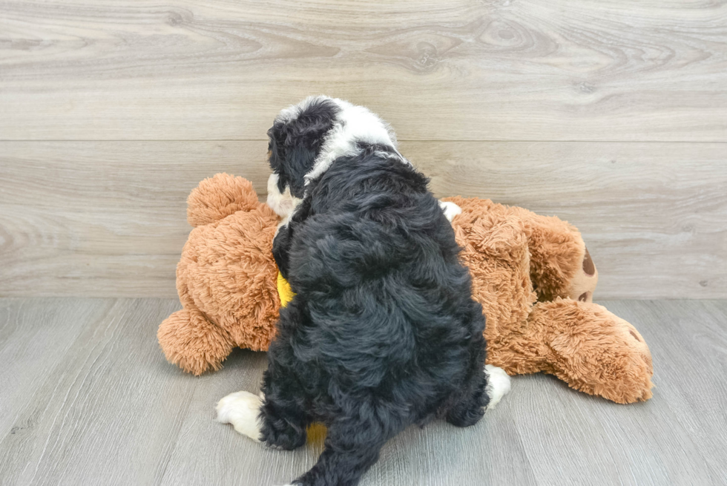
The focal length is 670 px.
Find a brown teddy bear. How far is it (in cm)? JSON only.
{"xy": [499, 266], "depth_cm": 68.4}
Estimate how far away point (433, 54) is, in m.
0.73
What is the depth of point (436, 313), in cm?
54.9
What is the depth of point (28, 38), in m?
0.73
